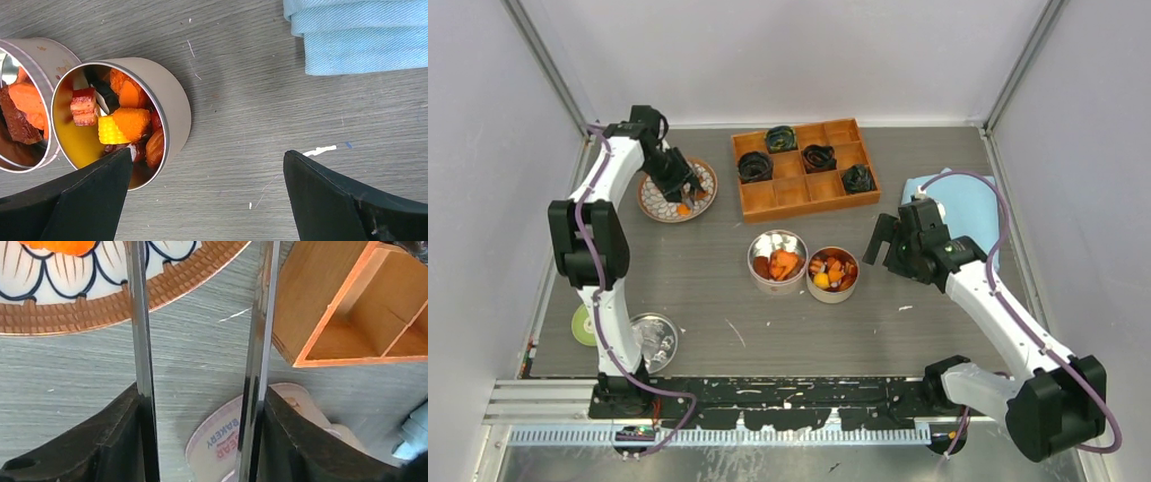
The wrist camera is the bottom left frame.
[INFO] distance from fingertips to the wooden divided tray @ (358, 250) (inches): 4.7
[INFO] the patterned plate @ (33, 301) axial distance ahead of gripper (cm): 3.9
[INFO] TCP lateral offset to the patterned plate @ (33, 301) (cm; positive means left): +7.2
